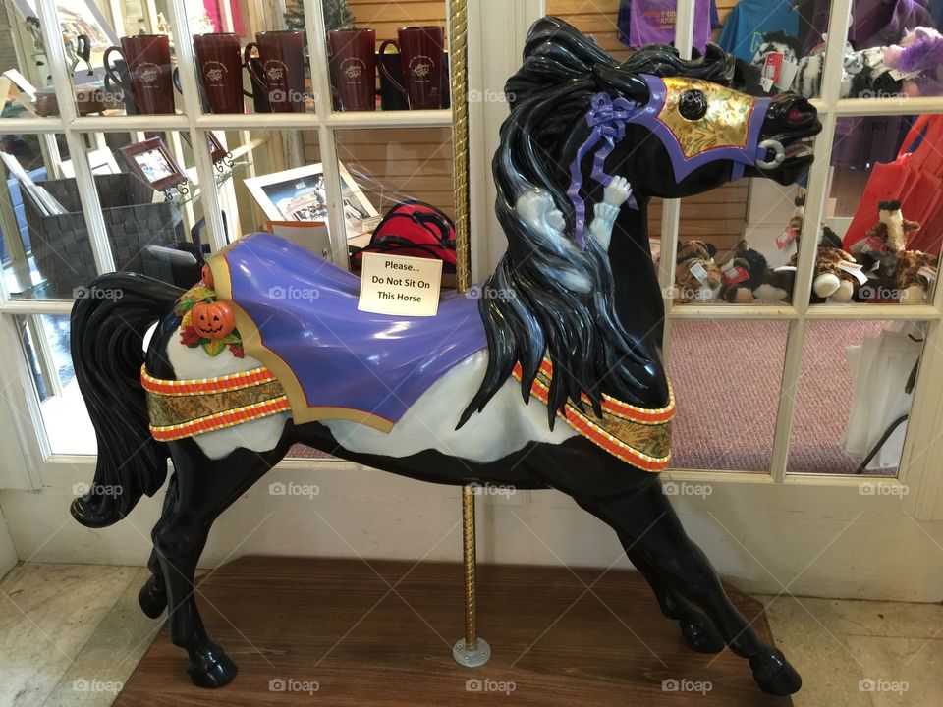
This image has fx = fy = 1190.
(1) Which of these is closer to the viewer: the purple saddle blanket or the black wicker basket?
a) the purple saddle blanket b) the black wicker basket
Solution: a
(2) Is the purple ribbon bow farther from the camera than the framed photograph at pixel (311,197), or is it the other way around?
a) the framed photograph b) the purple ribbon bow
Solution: a
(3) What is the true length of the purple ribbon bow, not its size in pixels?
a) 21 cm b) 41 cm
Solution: a
